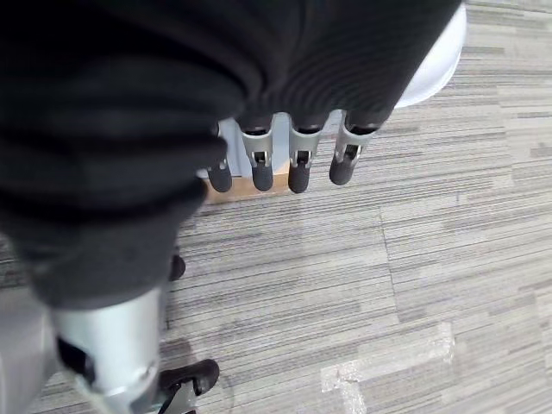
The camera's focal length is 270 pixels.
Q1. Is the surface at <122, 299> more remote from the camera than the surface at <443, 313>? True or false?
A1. false

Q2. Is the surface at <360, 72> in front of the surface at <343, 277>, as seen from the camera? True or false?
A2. true

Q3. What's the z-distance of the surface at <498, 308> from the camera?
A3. about 77.7cm

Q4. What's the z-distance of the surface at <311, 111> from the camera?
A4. about 10.2cm

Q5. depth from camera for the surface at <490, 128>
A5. about 82.0cm

